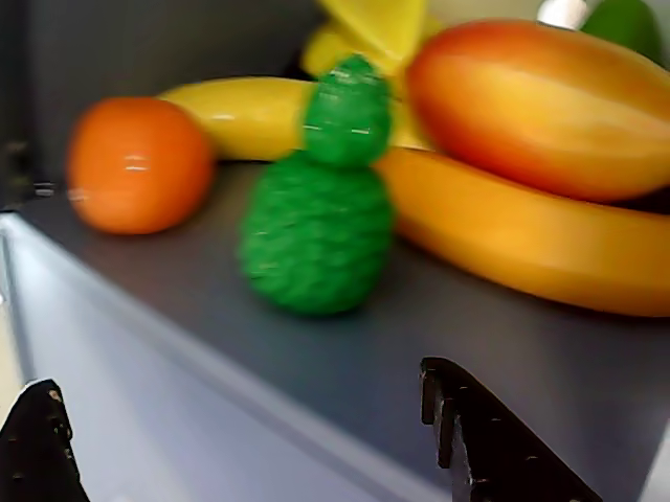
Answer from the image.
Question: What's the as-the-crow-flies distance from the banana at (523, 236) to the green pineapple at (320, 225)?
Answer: 6.2 cm

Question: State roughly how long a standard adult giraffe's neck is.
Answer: About 2 metres

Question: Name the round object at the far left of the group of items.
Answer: A toy orange

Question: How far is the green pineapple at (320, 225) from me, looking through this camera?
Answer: 17.5 cm

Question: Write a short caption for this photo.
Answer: Colourful toy fruit lies on a dark grey surface in front of a black gripper.

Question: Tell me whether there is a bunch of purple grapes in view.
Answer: No, none in view.

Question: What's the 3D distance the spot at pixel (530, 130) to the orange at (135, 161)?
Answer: 12.6 cm

